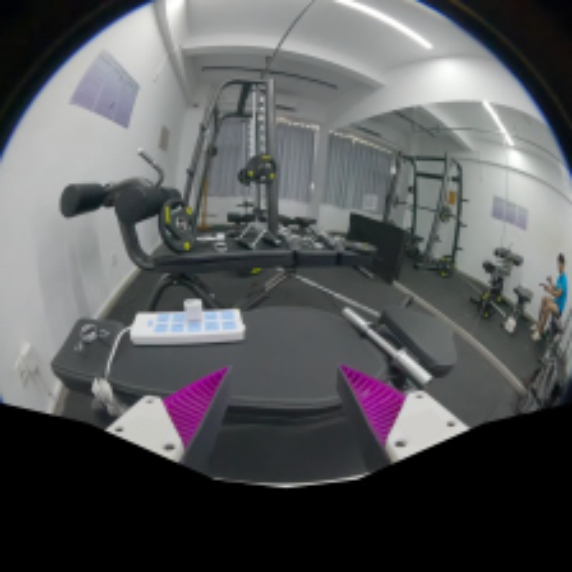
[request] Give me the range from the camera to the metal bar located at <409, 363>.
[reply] 1.7 ft
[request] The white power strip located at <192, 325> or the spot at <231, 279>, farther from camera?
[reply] the spot at <231, 279>
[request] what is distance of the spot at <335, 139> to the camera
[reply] 14.0 ft
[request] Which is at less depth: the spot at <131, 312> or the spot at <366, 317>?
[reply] the spot at <131, 312>
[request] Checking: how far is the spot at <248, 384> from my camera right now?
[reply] 1.4 ft
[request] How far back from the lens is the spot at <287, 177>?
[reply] 14.6 ft
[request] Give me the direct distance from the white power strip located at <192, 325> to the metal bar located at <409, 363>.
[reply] 1.9 ft
